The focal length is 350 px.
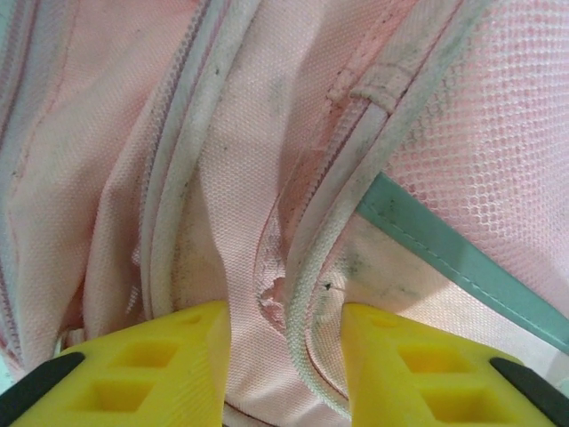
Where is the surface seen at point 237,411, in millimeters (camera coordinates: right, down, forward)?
(-14, 64, 110)

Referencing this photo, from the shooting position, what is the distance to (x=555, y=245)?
3.76 inches

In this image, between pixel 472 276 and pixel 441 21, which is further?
pixel 472 276

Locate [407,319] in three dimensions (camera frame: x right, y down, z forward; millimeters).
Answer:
(28, 25, 79)

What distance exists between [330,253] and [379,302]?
0.022 meters

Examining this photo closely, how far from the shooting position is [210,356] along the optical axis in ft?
0.251

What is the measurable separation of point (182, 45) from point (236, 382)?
0.305 ft

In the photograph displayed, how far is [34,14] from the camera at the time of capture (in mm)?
82

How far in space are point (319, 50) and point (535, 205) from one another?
0.226 feet

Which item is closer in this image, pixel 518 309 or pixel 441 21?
pixel 441 21

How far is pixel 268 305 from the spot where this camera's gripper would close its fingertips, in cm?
0.7

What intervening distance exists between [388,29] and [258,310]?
7.7 cm

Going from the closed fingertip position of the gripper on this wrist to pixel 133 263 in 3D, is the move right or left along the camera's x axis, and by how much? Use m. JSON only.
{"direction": "left", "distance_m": 0.040}

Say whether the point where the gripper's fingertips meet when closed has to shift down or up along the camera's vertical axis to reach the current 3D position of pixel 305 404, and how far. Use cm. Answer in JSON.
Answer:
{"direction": "down", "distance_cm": 3.3}

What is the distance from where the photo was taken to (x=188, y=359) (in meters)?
0.063

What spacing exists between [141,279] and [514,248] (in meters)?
0.099

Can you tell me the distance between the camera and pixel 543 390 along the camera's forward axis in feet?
0.181

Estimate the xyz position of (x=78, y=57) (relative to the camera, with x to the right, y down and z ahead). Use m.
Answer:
(-0.051, -0.039, 0.087)

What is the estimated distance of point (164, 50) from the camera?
3.20 inches

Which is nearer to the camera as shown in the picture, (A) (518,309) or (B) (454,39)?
(B) (454,39)

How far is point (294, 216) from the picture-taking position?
3.42 inches

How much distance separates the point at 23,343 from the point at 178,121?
0.226 feet

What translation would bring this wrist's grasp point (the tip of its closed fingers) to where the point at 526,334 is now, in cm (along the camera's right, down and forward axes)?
(7.0, 0.6, 0.5)

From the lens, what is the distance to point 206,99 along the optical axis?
0.076 m

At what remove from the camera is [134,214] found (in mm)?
86
